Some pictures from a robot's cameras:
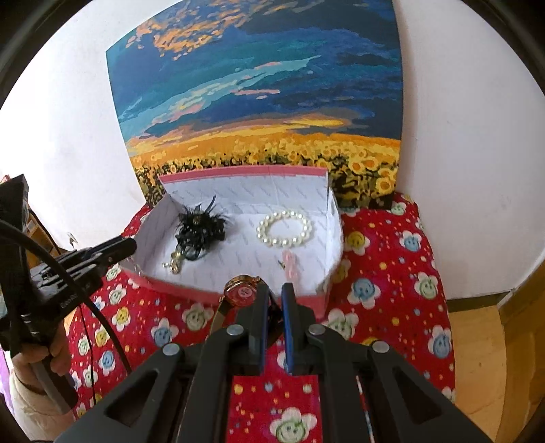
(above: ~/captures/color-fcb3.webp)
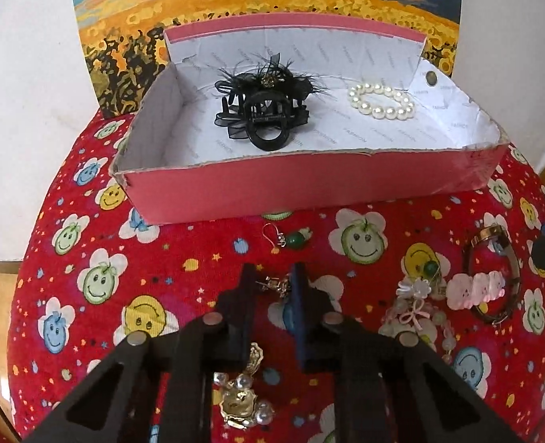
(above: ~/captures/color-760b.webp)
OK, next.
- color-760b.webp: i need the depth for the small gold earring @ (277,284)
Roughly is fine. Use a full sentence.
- The camera sees the small gold earring @ (277,284) at a depth of 12cm.
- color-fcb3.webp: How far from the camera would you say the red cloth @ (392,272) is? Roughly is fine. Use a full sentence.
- The camera sees the red cloth @ (392,272) at a depth of 22cm.
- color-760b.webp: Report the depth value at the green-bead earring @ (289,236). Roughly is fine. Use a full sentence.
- Looking through the camera, the green-bead earring @ (289,236) is about 14cm away.
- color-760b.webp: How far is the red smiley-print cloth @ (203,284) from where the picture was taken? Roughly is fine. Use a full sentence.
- Measured from the camera, the red smiley-print cloth @ (203,284) is 12cm away.
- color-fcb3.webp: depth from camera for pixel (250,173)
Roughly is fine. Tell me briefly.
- The distance from the camera to pixel (250,173) is 28cm.
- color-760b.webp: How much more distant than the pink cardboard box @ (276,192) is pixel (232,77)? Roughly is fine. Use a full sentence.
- The offset in depth of pixel (232,77) relative to the pink cardboard box @ (276,192) is 5cm.
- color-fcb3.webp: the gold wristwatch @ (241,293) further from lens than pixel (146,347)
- no
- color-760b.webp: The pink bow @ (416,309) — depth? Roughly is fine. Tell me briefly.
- From the lens, the pink bow @ (416,309) is about 11cm away.
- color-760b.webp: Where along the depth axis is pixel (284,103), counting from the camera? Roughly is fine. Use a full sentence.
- From where the picture was taken, pixel (284,103) is about 16cm away.
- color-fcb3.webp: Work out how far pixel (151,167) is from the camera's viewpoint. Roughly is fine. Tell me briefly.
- The distance from the camera to pixel (151,167) is 35cm.
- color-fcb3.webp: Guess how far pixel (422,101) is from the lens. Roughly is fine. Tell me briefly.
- The camera sees pixel (422,101) at a depth of 21cm.
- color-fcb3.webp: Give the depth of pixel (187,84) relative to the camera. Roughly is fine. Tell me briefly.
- The range from the camera to pixel (187,84) is 23cm.
